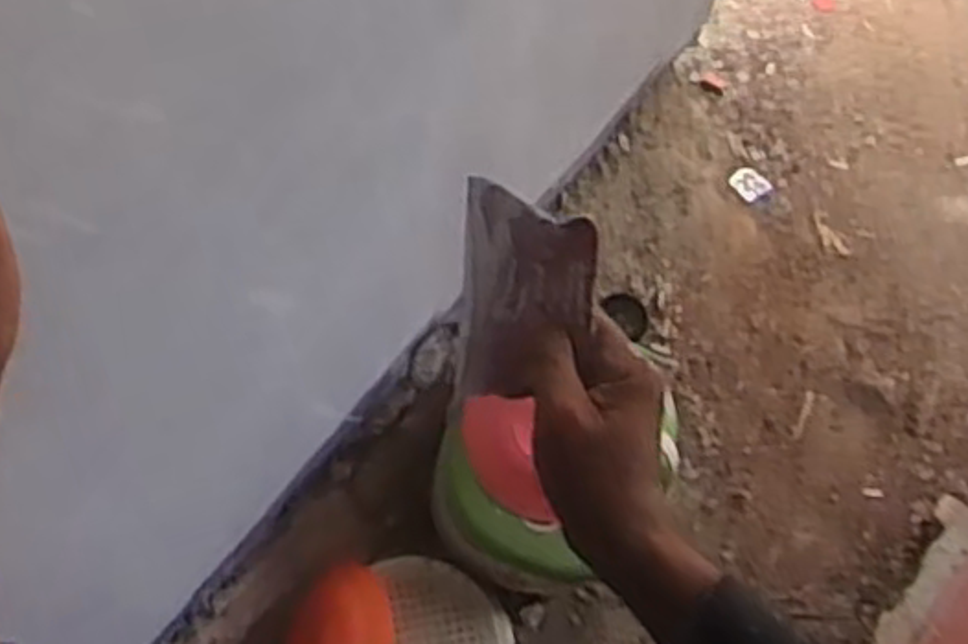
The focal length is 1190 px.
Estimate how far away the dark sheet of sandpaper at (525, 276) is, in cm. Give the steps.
Opposite edges: (472, 176), (459, 403)
True size ≈ 12.1 cm
Size in pixels = √((472 − 459)² + (403 − 176)²) = 227 px
Distance = focal length × true size ÷ size in pixels = 1190 × 12.1 ÷ 227 = 63.4 cm
